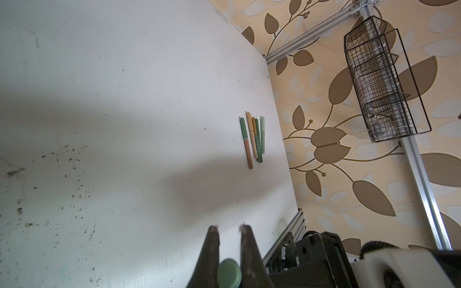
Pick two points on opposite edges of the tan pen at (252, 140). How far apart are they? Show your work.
Real span ≈ 14.0 cm
Opposite edges: (248, 112), (256, 158)
Span in pixels = √((256 - 248)² + (158 - 112)²) = 47 px
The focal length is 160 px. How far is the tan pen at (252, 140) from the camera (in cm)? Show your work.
Depth = focal length × real span / span in pixels = 160 × 14.0 / 47 = 47.7 cm
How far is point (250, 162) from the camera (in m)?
0.47
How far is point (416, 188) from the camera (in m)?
0.53
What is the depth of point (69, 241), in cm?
15.9
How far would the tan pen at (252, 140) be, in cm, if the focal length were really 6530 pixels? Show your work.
Depth = focal length × real span / span in pixels = 6530 × 14.0 / 47 = 1945.1 cm
